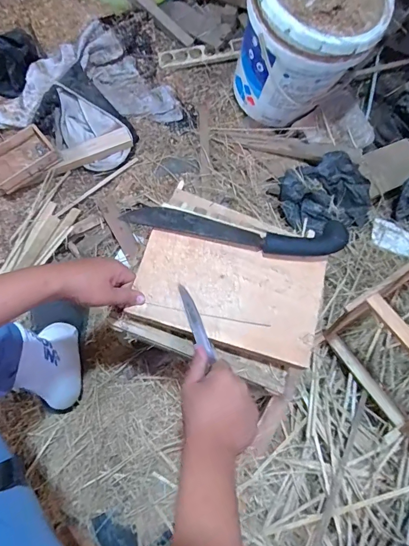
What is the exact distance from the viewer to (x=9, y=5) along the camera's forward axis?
38.28 inches

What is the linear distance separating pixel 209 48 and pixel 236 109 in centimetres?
21.1

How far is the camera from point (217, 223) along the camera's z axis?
1.985 feet

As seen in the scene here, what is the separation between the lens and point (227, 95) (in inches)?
41.90

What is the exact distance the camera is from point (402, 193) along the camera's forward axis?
0.910 metres

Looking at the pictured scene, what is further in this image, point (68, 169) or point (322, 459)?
point (68, 169)

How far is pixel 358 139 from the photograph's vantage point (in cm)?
96.0

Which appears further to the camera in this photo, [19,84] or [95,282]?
[19,84]

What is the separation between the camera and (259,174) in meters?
0.968

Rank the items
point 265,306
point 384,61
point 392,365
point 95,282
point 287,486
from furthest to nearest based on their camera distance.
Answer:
point 384,61 → point 392,365 → point 287,486 → point 265,306 → point 95,282

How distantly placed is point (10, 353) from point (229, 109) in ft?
2.801

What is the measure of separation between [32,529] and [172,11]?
130.3cm

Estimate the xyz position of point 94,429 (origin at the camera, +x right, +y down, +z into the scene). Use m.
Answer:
(-0.213, 0.300, 0.732)

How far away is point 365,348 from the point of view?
0.816m

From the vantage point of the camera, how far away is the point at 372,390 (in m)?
0.735

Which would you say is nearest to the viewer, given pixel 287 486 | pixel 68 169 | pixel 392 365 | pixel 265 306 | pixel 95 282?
pixel 95 282

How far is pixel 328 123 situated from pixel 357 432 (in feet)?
2.424

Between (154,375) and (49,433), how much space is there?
223mm

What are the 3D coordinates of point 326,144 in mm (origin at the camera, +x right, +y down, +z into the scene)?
(320, -338, 962)

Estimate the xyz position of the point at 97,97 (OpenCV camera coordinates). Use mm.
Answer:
(-270, -442, 911)

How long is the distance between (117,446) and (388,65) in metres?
1.275

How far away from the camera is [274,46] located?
77.1 centimetres

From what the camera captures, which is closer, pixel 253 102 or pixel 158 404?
pixel 158 404
